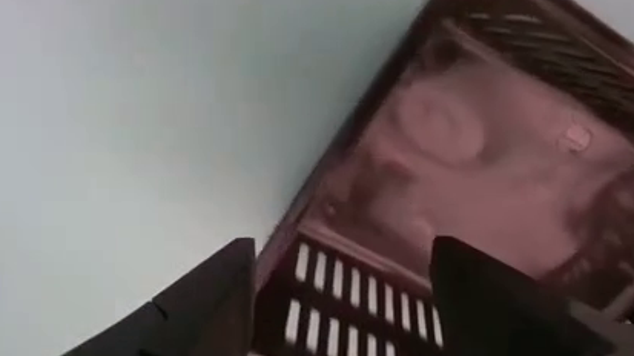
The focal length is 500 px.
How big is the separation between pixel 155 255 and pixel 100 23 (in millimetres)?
82

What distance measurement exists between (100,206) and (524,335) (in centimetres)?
14.6

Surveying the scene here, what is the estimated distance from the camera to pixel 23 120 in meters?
0.162

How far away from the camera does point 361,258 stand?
166 millimetres

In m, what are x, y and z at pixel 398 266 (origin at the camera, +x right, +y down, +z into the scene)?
(0.027, 0.029, 0.167)

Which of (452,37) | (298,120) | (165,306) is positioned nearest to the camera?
(165,306)

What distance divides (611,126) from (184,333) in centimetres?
13.1

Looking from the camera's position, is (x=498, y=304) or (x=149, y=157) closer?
(x=498, y=304)

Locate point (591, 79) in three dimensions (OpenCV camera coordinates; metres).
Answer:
(0.069, -0.025, 0.126)

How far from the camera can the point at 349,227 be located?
0.162 m

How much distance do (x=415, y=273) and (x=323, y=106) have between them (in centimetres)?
6.3

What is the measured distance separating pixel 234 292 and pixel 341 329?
7.1 centimetres

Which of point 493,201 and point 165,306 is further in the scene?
point 493,201

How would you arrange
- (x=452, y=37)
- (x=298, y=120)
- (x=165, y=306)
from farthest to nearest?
1. (x=298, y=120)
2. (x=452, y=37)
3. (x=165, y=306)

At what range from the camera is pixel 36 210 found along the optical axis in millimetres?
177

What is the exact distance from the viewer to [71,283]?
19.0cm

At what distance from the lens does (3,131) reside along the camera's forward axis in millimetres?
164

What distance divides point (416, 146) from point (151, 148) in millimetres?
85

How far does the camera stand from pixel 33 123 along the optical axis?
0.162 meters

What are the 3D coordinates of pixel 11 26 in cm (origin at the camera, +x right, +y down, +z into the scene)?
(-9.2, -4.5, 14.9)

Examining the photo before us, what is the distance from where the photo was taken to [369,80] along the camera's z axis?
149 mm

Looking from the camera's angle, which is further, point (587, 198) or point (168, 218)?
point (168, 218)

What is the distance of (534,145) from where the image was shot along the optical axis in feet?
0.482
